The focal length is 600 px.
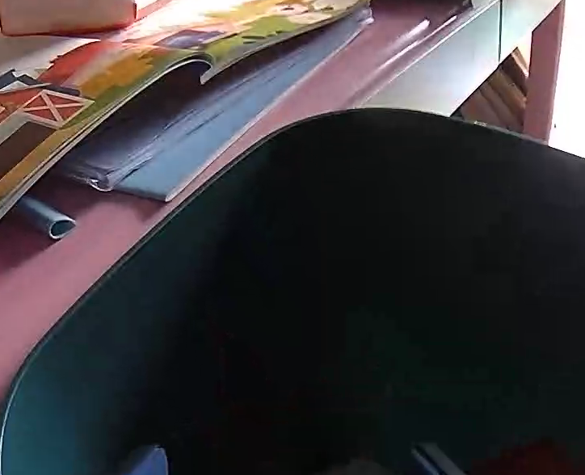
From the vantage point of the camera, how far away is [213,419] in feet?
0.842

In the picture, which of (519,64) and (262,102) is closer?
(262,102)

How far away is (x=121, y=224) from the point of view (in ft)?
0.698

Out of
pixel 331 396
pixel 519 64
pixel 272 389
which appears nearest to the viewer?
pixel 272 389

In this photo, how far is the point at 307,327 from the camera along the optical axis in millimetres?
298

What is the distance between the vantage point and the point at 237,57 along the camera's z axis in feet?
0.844

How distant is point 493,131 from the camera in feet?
0.796

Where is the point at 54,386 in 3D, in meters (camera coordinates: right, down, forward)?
(-0.069, 0.042, 0.163)

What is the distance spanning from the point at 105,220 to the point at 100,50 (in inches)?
3.75

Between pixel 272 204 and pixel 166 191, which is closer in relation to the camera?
pixel 166 191

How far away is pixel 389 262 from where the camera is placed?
0.290m

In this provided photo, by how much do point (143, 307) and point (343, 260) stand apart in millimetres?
116

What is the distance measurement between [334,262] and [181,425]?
10.5cm

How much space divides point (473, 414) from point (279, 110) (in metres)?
0.192

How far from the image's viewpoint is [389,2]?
365 mm

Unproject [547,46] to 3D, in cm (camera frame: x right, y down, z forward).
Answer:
(46.2, -36.0, 101.3)

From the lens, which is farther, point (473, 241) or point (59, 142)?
point (473, 241)

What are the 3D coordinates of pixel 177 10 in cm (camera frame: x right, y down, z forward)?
(-6.5, -13.2, 33.0)

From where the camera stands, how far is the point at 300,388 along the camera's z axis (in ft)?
1.033

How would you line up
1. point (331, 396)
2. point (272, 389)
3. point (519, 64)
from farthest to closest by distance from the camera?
point (519, 64) > point (331, 396) > point (272, 389)

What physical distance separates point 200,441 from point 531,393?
0.169 meters

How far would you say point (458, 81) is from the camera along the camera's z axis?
0.433m

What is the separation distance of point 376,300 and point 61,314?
16.7 cm
